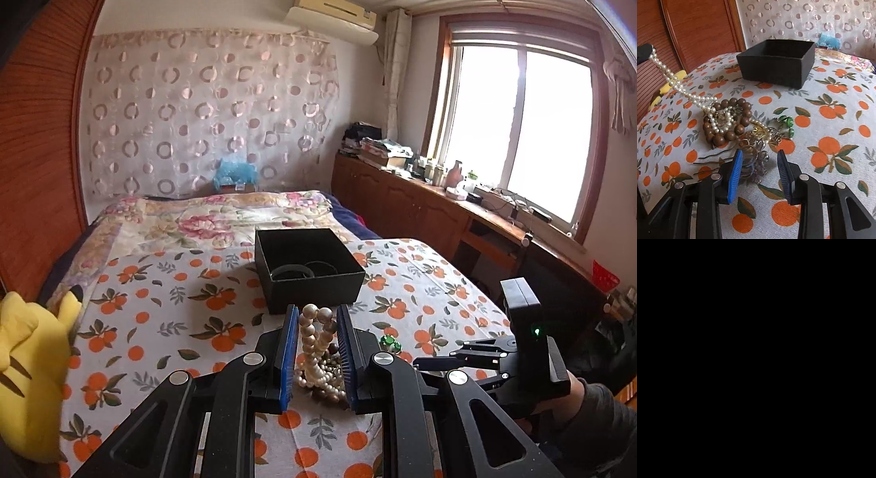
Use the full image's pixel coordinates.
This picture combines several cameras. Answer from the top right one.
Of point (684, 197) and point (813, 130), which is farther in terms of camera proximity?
point (813, 130)

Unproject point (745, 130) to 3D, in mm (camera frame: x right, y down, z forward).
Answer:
(-14, 15, 166)

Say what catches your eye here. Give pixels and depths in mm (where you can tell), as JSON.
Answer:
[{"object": "black open box", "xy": [776, 67], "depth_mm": 193}, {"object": "strand", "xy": [679, 87]}, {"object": "brown wooden bead bracelet", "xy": [720, 137]}, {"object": "orange-print cloth", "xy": [851, 128], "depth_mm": 132}, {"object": "wooden wall", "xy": [689, 26], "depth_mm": 686}]

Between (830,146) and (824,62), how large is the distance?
23.8 centimetres

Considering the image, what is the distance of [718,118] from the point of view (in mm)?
182

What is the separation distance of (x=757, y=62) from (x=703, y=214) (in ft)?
0.726

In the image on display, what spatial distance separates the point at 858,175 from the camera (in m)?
0.091

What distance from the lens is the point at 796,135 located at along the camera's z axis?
0.478 ft

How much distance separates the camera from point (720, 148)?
15.4cm

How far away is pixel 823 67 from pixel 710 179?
301 mm

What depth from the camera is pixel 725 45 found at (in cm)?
111.6

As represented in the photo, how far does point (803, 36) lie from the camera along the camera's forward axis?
157.7cm

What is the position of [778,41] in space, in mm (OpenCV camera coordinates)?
(55, -194, 265)

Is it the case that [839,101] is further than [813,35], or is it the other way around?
[813,35]

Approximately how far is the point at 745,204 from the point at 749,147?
0.208 feet

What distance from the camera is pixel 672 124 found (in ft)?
0.699

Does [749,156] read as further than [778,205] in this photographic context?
Yes

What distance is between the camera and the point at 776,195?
10.4 centimetres
